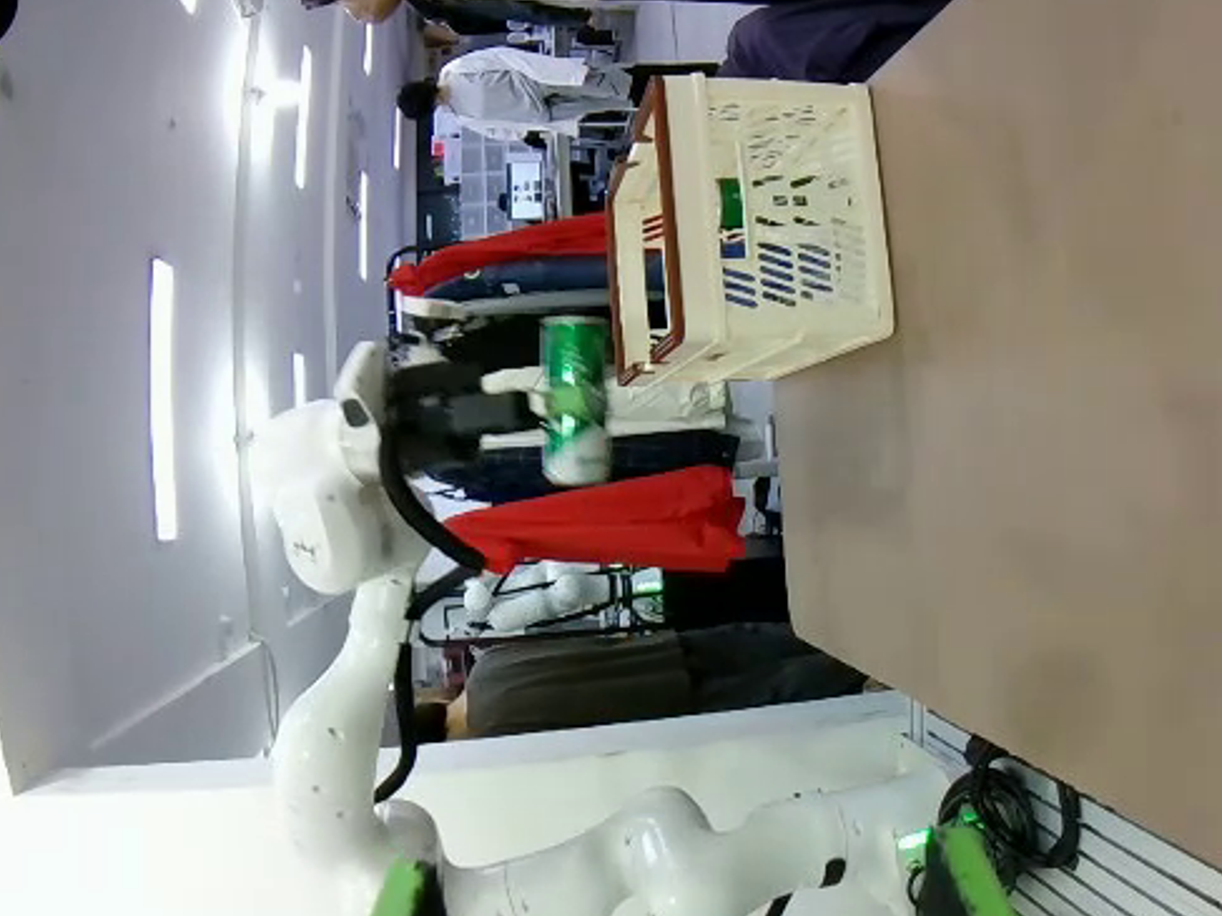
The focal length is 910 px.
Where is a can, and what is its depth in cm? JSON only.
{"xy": [573, 340], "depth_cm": 69.6}
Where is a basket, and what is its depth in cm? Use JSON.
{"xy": [746, 179], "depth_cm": 74.0}
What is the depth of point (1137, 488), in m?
0.49
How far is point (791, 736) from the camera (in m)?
2.14
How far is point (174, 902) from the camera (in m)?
1.83
